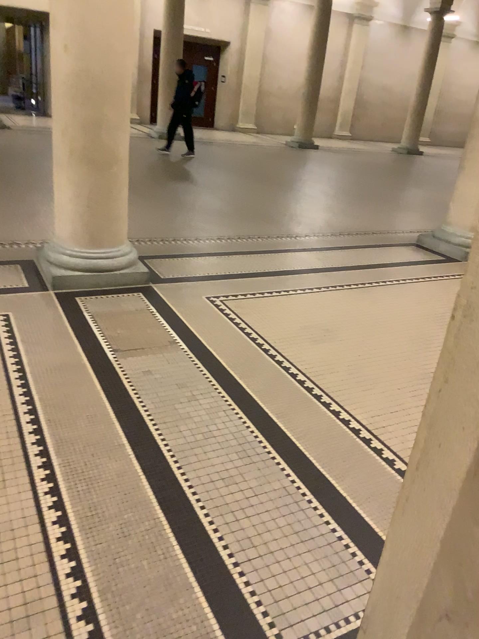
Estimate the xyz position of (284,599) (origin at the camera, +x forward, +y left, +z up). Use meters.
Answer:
(1.70, -0.15, -0.92)

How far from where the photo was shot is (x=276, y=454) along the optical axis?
238 cm

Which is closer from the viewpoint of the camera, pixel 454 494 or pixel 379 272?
pixel 454 494

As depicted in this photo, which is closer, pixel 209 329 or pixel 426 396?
pixel 426 396

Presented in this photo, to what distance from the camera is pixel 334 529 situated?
6.56 ft

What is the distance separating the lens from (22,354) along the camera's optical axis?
9.53 ft

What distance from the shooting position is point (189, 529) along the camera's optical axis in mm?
1920

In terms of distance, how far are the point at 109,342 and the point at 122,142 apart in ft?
4.92

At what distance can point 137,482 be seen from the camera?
83.3 inches

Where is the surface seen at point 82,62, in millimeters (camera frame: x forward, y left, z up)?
(3408, 1003, 1605)

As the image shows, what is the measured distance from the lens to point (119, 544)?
5.98ft

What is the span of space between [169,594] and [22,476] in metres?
0.77

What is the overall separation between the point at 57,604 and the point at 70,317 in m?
2.10

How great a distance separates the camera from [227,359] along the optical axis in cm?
315

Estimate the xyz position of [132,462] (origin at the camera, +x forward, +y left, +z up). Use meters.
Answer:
(2.22, 0.45, -0.62)

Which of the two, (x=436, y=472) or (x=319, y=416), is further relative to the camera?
(x=319, y=416)

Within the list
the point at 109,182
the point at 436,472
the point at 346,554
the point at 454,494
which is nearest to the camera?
the point at 454,494

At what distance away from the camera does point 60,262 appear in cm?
389

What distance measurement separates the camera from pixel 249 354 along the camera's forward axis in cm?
324

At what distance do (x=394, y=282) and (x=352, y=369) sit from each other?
1.81m

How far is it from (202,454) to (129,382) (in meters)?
0.67

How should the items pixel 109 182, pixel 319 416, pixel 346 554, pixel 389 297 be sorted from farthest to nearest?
pixel 389 297 > pixel 109 182 > pixel 319 416 > pixel 346 554

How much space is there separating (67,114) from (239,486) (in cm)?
273
